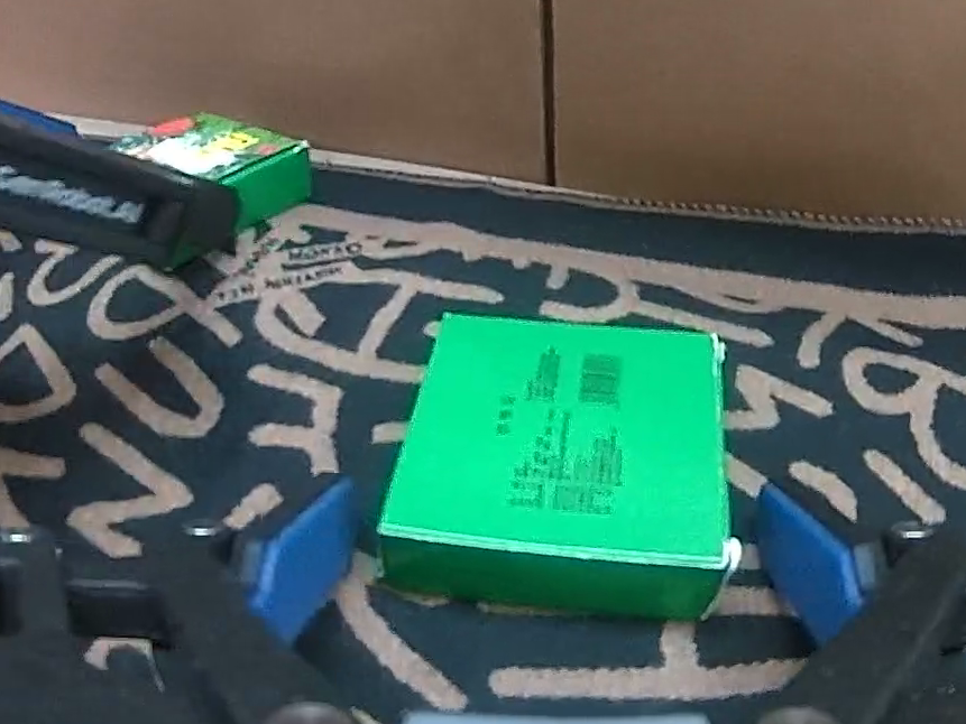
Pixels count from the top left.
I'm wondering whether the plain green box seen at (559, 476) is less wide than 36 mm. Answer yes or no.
No
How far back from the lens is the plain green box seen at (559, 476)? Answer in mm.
It's about 140 mm away.
